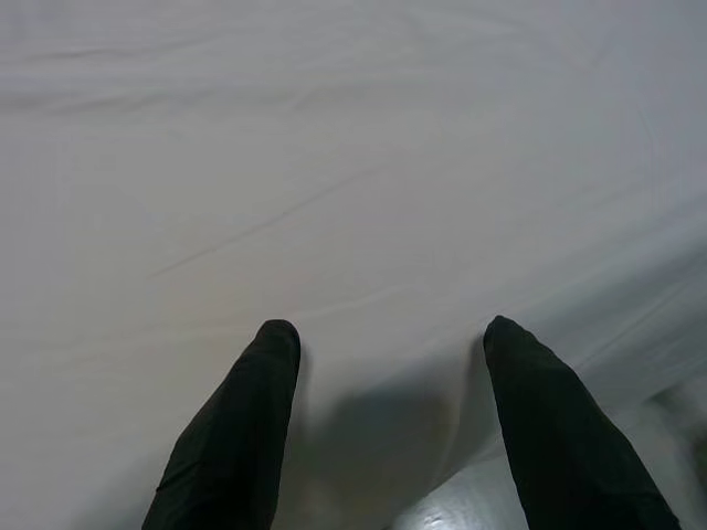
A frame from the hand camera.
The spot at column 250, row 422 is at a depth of 3in.
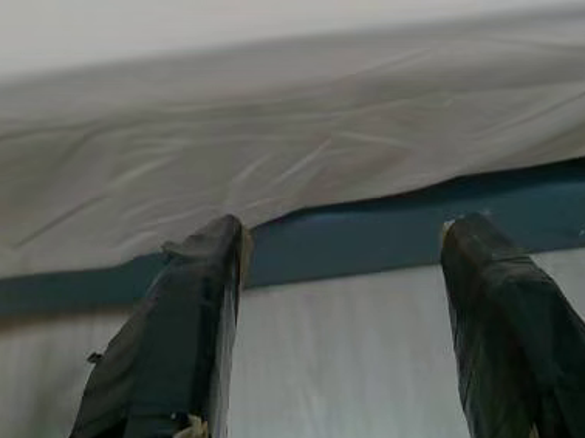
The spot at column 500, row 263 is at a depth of 3in.
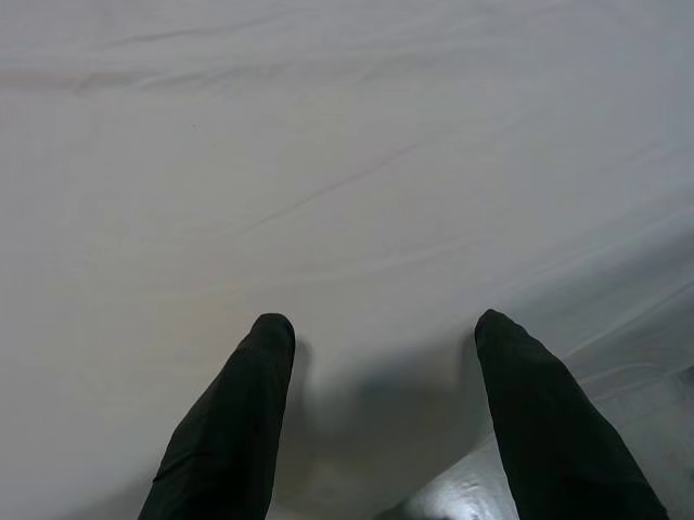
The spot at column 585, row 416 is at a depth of 3in.
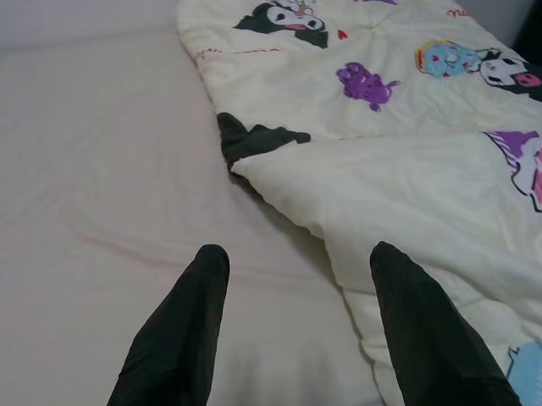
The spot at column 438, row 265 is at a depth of 11in.
